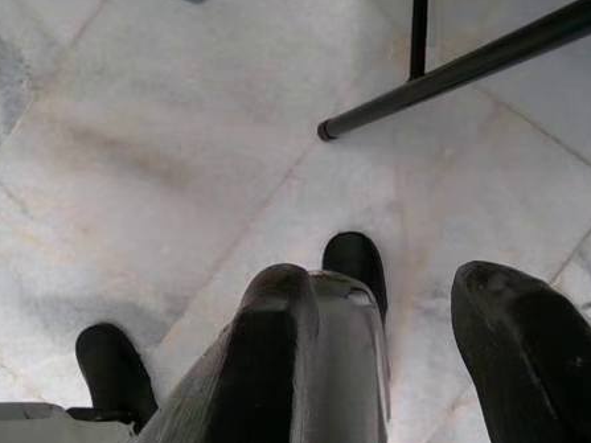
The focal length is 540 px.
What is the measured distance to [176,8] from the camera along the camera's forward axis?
2.273 feet

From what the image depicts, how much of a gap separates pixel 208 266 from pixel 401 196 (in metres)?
0.25

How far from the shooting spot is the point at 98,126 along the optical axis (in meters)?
0.70

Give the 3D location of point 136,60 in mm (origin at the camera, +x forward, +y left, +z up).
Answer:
(699, 199, 203)

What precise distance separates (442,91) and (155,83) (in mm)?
396

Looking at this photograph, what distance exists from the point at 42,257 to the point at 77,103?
0.664ft

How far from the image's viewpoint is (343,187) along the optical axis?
0.65 m

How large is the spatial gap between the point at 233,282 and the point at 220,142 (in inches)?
6.88

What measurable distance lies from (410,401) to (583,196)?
0.32 metres

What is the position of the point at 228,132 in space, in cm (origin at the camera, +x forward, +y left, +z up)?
(67.6, 8.2, 10.9)

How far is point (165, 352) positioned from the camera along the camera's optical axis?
0.68 m

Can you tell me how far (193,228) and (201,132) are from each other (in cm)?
11.9

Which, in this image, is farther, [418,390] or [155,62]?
[155,62]

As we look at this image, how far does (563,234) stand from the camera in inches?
24.06

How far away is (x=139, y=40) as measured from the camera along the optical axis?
69.9 centimetres

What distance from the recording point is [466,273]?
96 mm

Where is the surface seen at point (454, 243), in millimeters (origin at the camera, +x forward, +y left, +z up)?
(627, -190, -27)

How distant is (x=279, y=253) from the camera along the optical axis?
660 mm

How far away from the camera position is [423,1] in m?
0.48

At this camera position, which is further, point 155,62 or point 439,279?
point 155,62
